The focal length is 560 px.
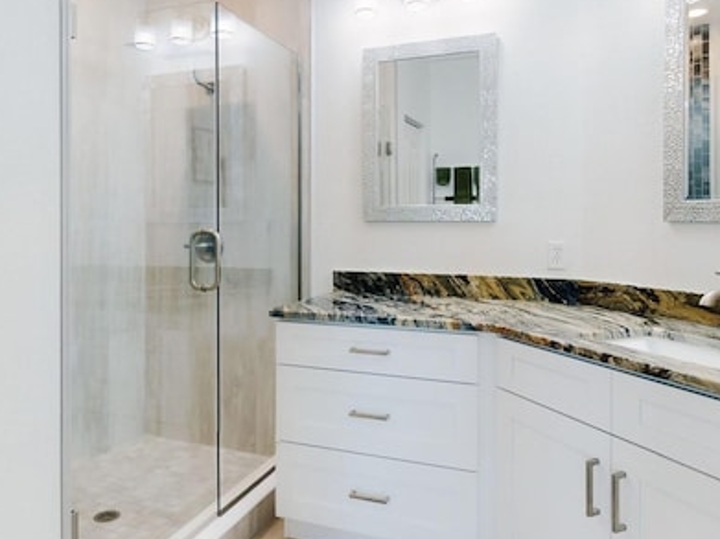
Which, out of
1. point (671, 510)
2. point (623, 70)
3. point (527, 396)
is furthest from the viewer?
point (623, 70)

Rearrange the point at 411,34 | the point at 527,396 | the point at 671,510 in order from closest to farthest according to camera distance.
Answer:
1. the point at 671,510
2. the point at 527,396
3. the point at 411,34

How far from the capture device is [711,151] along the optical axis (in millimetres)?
1733

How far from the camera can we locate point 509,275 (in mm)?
2272

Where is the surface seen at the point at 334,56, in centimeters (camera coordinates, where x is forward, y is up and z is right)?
(245, 96, -12)

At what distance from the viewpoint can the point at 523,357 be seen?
5.42 ft

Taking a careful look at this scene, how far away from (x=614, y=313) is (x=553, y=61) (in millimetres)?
981

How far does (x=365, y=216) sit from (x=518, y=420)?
43.1 inches

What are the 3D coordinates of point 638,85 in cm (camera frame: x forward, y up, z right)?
(193, 64, 96)

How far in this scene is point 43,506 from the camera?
4.02 ft

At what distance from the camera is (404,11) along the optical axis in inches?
91.4

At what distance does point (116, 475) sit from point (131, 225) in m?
0.90

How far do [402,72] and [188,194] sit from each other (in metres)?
1.02

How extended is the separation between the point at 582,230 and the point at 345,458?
1213 millimetres

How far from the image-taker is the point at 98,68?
6.12 ft

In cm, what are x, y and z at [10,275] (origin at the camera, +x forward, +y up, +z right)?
(111, -1, -70)

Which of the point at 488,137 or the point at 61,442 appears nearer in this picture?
the point at 61,442

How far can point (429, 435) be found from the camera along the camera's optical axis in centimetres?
184

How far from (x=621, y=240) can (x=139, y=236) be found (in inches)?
68.8

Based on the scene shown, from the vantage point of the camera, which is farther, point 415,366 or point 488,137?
point 488,137

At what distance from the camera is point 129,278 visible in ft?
6.73

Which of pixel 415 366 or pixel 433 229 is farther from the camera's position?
pixel 433 229

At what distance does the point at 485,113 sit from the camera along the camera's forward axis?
2.24 metres
